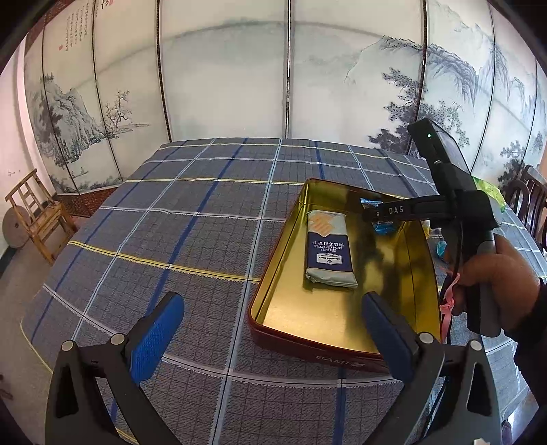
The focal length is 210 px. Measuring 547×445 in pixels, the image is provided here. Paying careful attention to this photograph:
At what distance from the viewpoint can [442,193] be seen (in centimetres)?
13.9

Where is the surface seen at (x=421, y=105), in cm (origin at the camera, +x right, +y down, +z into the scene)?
(56.7, -48.5, 53.7)

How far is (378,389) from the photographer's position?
0.138 m

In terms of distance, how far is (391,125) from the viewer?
63.0cm

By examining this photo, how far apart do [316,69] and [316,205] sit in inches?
22.02

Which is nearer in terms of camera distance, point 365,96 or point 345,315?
point 345,315

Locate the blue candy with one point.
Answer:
[382,226]

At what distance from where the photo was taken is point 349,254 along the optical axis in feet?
0.789

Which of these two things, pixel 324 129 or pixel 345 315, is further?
pixel 324 129

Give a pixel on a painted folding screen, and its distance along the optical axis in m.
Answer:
(226, 79), 0.597 m

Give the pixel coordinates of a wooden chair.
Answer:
(38, 211)

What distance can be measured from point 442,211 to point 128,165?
50.64 inches

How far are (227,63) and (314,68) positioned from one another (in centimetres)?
30.1

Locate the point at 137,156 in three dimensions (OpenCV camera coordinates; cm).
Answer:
(-70.0, -39.7, 87.7)

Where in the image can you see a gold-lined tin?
[273, 287]

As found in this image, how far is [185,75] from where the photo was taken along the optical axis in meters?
0.581

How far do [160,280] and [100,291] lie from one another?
0.100 meters

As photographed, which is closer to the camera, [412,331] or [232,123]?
[412,331]

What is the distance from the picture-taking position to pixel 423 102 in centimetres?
52.6

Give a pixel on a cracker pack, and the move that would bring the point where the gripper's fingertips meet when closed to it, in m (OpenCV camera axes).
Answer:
[329, 252], offset (0.068, -0.011, 0.113)

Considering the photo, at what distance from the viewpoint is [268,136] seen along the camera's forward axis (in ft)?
2.445

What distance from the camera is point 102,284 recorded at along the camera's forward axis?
215mm
